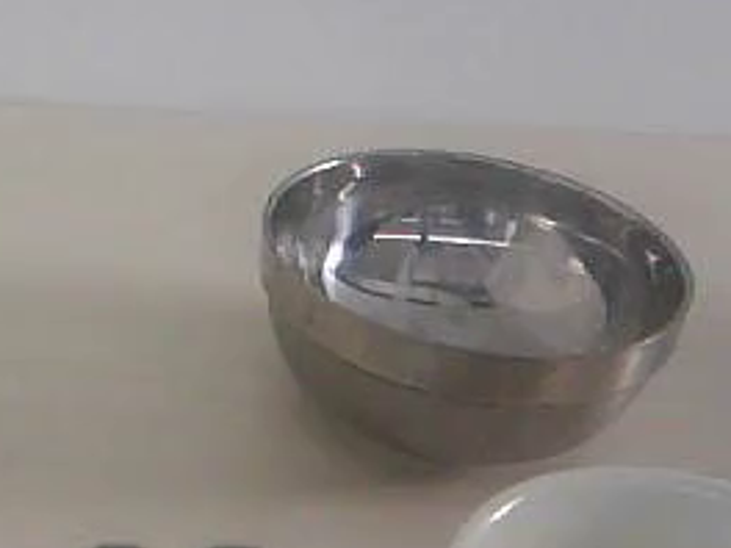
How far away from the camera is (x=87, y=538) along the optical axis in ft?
1.304

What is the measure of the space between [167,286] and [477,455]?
0.506ft

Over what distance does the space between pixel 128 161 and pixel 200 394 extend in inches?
7.43

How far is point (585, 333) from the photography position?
47.3cm

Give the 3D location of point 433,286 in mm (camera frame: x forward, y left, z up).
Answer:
(486, -24, -4)

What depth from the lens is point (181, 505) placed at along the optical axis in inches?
16.41

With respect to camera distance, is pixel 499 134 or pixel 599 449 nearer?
pixel 599 449

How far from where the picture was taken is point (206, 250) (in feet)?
1.847

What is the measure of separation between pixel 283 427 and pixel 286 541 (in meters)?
0.058

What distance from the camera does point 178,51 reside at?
66.8 centimetres

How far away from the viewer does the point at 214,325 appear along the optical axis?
51.2 centimetres

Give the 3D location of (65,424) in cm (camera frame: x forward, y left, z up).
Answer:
(44.4, 10.0, -5.0)

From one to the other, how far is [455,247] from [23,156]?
0.229 m

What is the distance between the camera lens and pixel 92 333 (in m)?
0.494

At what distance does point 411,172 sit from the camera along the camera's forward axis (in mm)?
505

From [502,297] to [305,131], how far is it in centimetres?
22.8

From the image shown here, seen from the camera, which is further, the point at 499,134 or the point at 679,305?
the point at 499,134

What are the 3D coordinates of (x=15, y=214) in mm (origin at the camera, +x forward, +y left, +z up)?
(566, 148, 26)

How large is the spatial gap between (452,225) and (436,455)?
0.316 feet

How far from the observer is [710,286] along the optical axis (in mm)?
601
